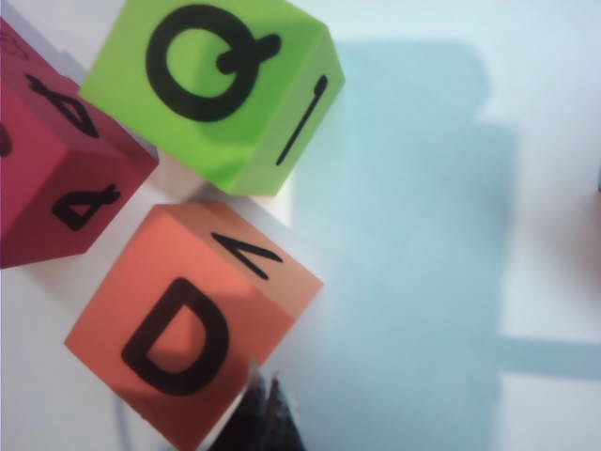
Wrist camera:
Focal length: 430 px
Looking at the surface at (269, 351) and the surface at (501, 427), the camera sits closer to the surface at (269, 351).
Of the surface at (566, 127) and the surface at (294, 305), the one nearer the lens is the surface at (294, 305).
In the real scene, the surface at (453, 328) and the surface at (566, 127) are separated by 7.9cm, point to point.
